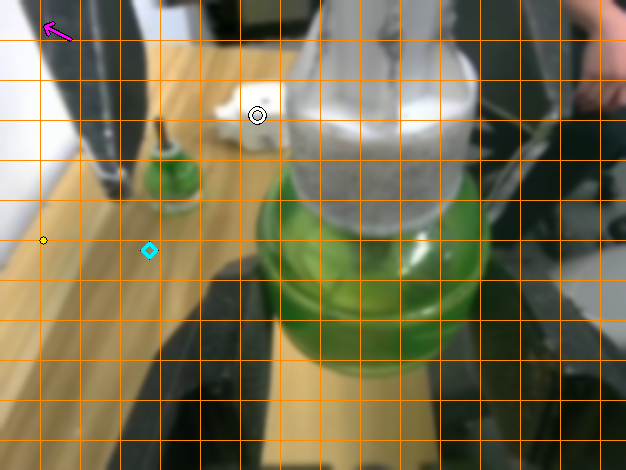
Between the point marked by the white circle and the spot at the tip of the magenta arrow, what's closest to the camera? Of the point marked by the white circle and the spot at the tip of the magenta arrow, nearest the camera position is the spot at the tip of the magenta arrow.
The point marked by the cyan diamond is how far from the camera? The camera is separated from the point marked by the cyan diamond by 0.324 metres.
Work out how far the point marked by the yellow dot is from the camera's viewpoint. In this image, the depth of the point marked by the yellow dot is roughly 0.330 metres.
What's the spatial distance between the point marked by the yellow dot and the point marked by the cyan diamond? Between the point marked by the yellow dot and the point marked by the cyan diamond, the distance is 0.075 metres.
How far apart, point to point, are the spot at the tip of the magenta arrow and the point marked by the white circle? The point marked by the white circle lies at a distance from the spot at the tip of the magenta arrow of about 0.325 metres.
